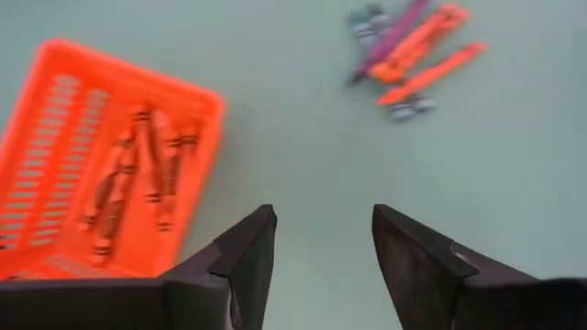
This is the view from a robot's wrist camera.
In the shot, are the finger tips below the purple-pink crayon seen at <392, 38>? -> yes
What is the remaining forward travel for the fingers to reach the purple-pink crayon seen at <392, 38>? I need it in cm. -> 14.2 centimetres
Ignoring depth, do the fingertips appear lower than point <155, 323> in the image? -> no
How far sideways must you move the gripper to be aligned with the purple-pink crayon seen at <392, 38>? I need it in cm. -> right: 6.0 centimetres
